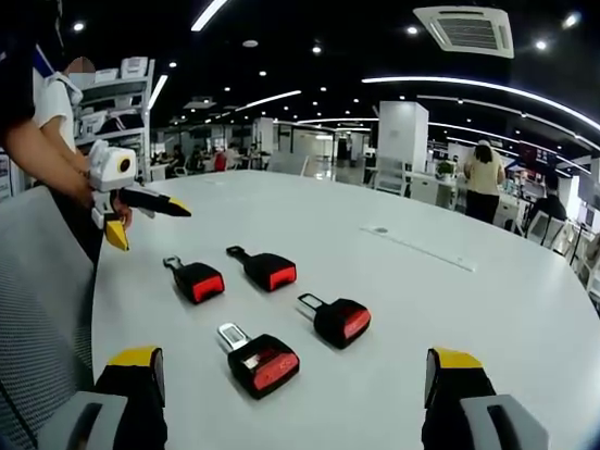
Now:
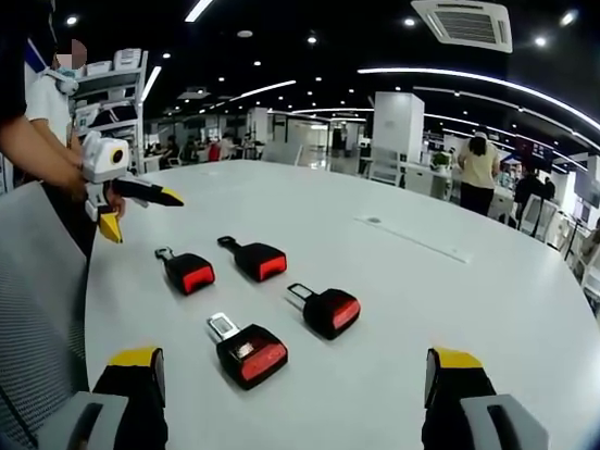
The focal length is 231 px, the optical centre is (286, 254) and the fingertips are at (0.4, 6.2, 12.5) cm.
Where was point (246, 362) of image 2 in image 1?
[258, 372]
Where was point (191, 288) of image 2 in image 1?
[201, 297]
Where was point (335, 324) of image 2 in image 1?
[346, 333]
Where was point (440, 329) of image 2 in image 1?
[448, 335]
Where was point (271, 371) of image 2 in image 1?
[282, 380]
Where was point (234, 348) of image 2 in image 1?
[245, 357]
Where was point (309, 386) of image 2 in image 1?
[320, 395]
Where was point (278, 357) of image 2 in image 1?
[290, 366]
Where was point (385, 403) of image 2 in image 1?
[393, 411]
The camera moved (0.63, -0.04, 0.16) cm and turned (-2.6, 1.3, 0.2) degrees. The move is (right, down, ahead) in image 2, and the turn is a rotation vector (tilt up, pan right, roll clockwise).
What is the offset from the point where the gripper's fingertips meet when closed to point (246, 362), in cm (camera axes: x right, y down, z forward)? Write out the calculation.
Same point in image 1: (258, 372)
Lens distortion: too large to triangulate
Depth ≈ 17.0 cm
Right of the camera ≈ -3.2 cm
Down from the camera ≈ 8.8 cm
From the fingertips = (right, down, depth) - fingertips = (-3.2, 8.8, 17.0) - (0.4, 6.2, 12.5) = (-3.6, 2.6, 4.5) cm
Between the fingers? no
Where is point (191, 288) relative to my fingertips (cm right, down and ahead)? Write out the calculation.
Same point in image 1: (201, 297)
Lens distortion: small
Without the rotation = (201, 297) rotated by (2.6, -1.3, -0.2) degrees = (196, 287)
Disparity in x = 196 - 191 = 5 px, too small to triangulate
Depth ≈ 28.3 cm
Right of the camera ≈ -12.4 cm
Down from the camera ≈ 4.5 cm
From the fingertips = (right, down, depth) - fingertips = (-12.4, 4.5, 28.3) - (0.4, 6.2, 12.5) = (-12.8, -1.7, 15.8) cm
Between the fingers? no
